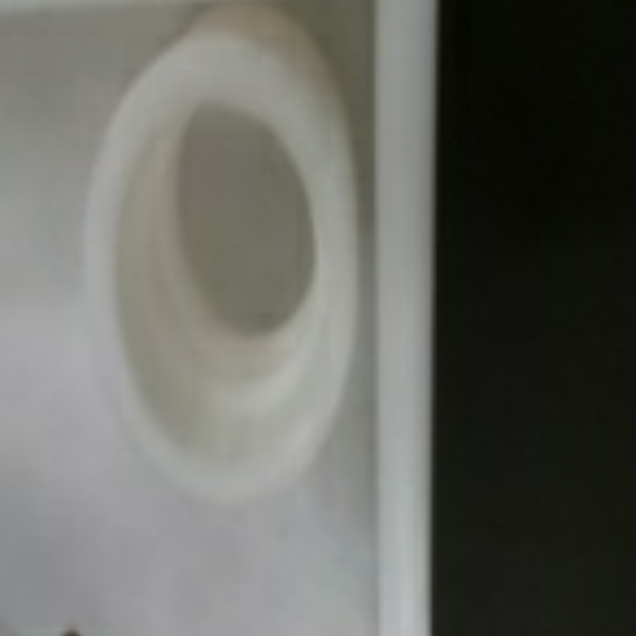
What's the depth of pixel (551, 542) in this frame? I need it in inches.
Answer:
4.7
What's the depth of pixel (511, 272) in this frame? I need it in inches.
Answer:
4.3
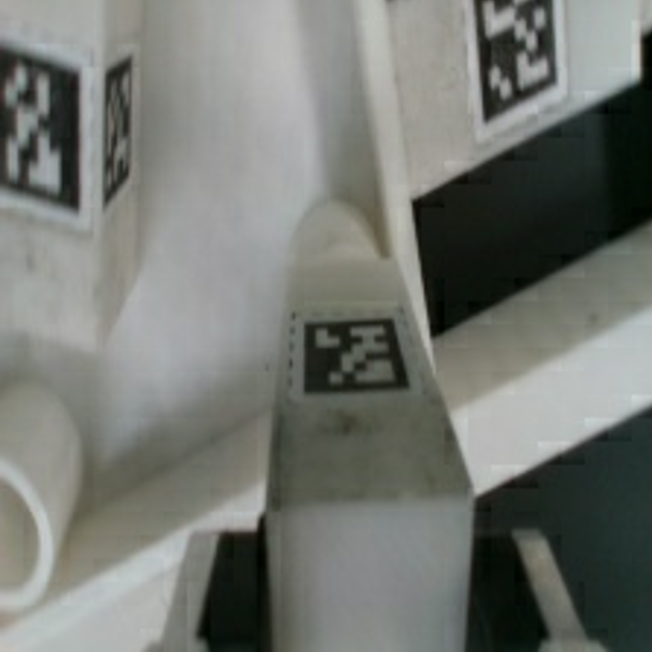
What's the depth of pixel (238, 255) in this frame? I need it in inches.
Answer:
6.2
What's the depth of pixel (165, 457) in this frame? I need it in inches.
Answer:
6.8
